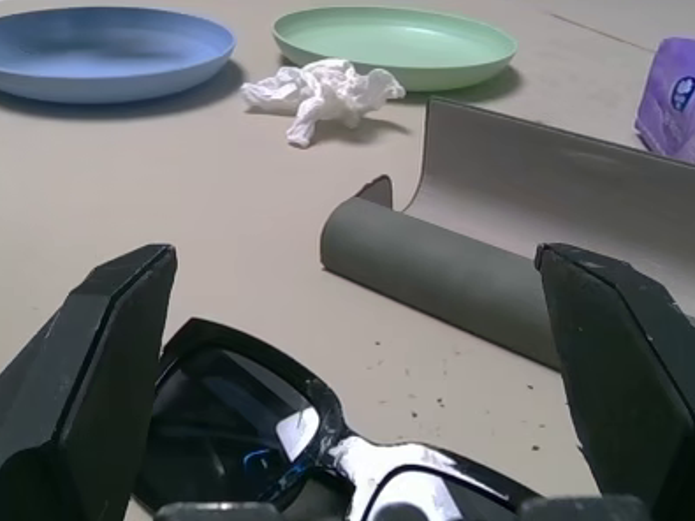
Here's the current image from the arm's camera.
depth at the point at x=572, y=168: 30.2 centimeters
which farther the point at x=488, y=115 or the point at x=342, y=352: the point at x=488, y=115
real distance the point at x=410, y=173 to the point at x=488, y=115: 7.2 centimeters
